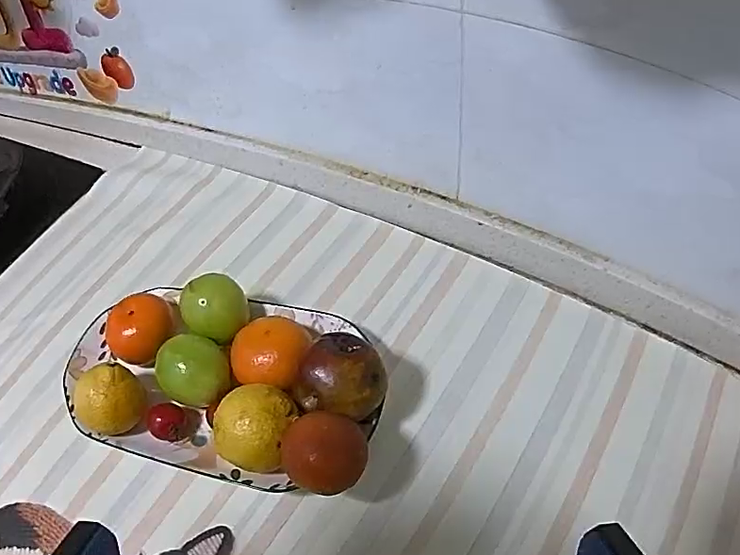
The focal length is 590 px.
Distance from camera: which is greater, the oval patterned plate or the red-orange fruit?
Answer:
the oval patterned plate
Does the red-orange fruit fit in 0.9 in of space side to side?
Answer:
no
